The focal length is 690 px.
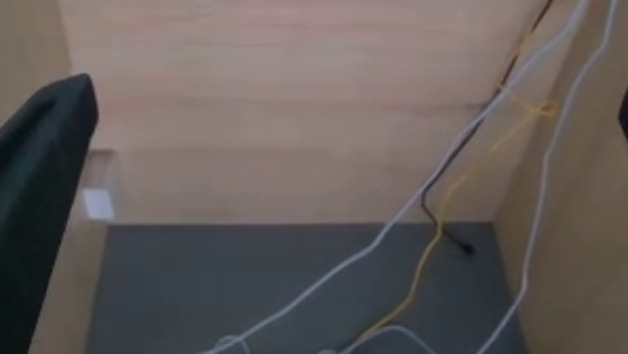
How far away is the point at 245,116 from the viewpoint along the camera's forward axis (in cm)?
110.9

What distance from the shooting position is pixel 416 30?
99.4cm

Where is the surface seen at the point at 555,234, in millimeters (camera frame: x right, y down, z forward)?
(386, 93, 1111)

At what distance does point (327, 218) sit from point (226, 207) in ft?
0.647

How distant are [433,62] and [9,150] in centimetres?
98.0

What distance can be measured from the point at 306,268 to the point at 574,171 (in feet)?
1.653

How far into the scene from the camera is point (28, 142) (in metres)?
0.109

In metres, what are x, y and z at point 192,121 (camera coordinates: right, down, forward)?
(-0.198, -0.090, 1.110)

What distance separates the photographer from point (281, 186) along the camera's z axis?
1259mm

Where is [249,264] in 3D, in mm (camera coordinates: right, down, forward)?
(-120, 160, 1275)

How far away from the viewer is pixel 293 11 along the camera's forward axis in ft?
3.123

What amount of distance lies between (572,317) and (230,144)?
23.98 inches

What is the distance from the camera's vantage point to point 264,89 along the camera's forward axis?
3.495ft

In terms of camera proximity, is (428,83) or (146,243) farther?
(146,243)

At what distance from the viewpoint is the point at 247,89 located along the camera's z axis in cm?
106.3

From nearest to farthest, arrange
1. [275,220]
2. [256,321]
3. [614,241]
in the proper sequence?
[614,241] → [256,321] → [275,220]

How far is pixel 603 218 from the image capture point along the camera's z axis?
3.189ft

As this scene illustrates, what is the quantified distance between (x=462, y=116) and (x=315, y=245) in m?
0.375

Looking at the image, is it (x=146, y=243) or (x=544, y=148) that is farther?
(x=146, y=243)

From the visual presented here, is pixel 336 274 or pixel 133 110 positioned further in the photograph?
pixel 336 274

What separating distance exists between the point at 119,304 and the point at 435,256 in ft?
1.906

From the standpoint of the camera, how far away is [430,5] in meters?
0.958

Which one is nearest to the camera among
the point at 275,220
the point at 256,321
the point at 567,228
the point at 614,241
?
the point at 614,241
